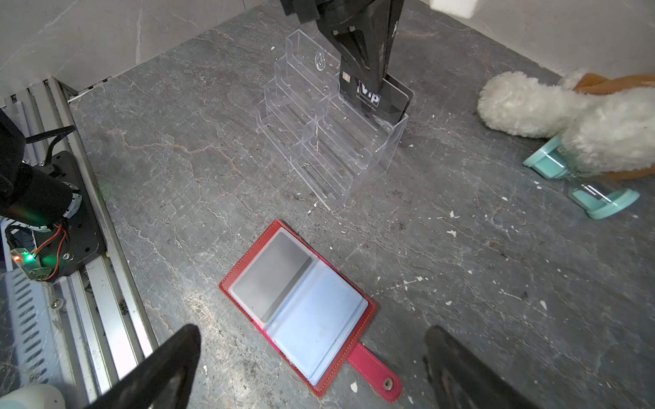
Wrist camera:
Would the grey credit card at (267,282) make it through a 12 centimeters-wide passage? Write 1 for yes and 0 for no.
1
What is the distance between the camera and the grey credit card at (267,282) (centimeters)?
27.0 centimeters.
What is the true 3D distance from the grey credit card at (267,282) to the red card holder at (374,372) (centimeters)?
14.1 centimeters.
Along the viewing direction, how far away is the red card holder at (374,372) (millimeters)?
227 millimeters.
